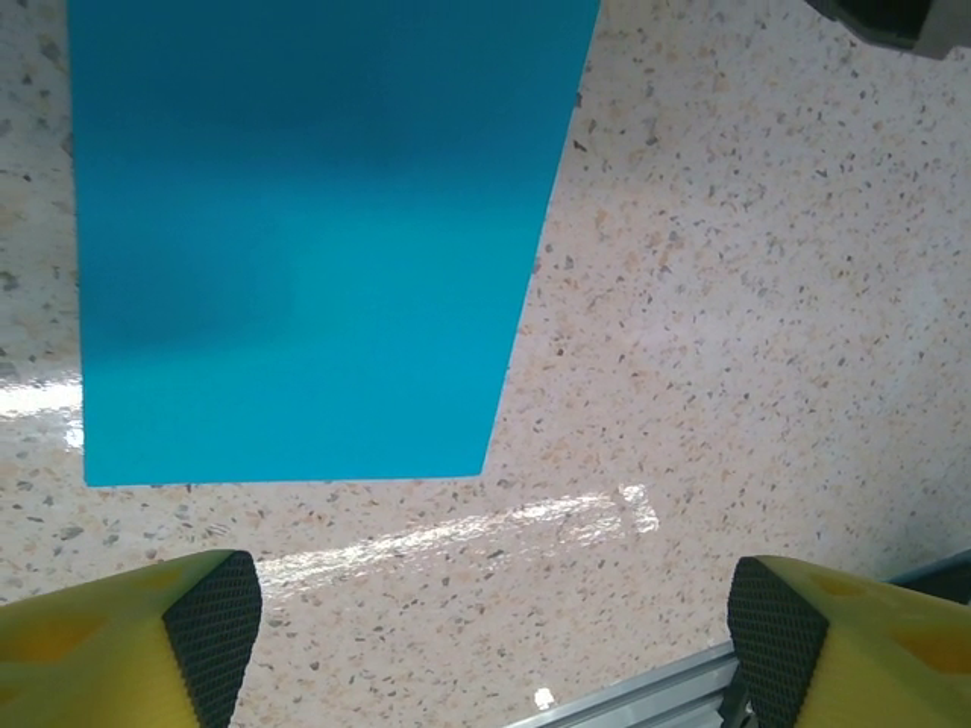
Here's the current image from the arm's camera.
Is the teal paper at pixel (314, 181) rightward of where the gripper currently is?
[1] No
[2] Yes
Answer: 1
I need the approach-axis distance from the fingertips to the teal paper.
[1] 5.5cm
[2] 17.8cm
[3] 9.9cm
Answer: 1
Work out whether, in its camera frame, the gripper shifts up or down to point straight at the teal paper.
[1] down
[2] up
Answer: 2
